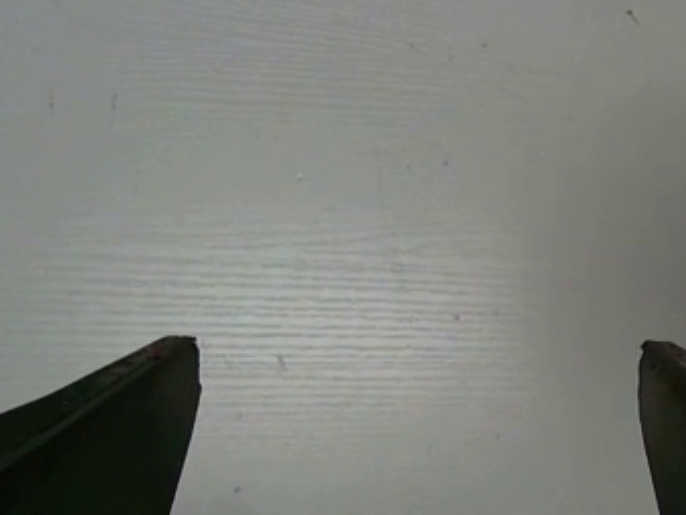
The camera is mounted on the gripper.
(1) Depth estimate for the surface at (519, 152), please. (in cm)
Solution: 37.6cm.
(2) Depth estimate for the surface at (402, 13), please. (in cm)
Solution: 38.5cm.
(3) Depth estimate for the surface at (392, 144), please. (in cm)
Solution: 36.6cm.
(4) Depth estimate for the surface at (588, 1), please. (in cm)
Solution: 40.5cm.
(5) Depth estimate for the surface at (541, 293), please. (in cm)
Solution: 35.9cm.
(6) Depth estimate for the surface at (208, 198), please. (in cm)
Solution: 34.7cm.
